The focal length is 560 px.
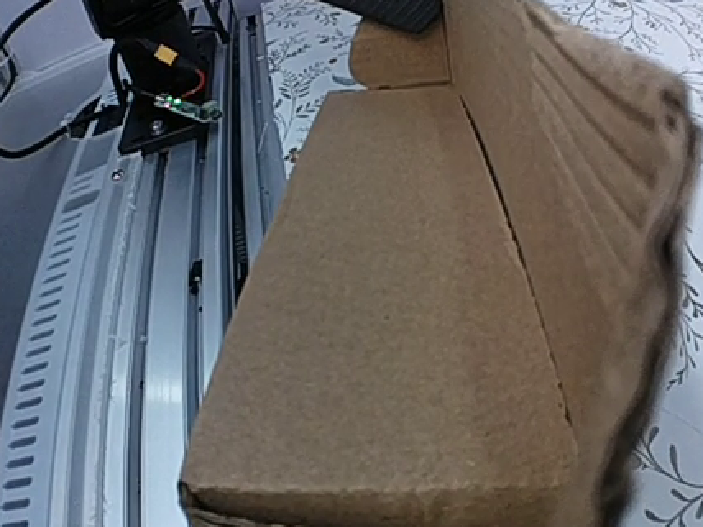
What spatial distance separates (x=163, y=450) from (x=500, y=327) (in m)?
0.184

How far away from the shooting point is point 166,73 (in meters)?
0.406

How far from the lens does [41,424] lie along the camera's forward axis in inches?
9.29

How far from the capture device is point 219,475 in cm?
6.1

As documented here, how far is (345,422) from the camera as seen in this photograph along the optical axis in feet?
0.217

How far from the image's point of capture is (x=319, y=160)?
0.138 metres

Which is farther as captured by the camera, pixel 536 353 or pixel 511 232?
pixel 511 232

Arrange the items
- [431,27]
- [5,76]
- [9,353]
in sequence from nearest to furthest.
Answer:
[431,27]
[9,353]
[5,76]

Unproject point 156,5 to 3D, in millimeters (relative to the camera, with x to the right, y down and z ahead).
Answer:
(-147, -192, 373)

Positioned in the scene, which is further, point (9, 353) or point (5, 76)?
point (5, 76)

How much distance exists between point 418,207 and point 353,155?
0.034 metres

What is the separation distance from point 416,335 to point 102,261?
276 mm

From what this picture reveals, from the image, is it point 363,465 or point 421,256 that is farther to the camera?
point 421,256

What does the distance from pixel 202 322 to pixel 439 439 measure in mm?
217

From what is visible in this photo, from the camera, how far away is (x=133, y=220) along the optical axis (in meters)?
0.329

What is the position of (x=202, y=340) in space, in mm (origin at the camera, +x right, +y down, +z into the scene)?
(-70, 36, 255)

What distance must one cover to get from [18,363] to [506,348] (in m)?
0.283

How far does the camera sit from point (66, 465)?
0.218 metres

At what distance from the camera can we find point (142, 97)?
1.394 ft

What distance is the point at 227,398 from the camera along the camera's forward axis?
0.071m

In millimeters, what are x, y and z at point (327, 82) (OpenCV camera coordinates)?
(-18, -133, 399)

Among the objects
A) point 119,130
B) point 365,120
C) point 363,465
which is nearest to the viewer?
point 363,465
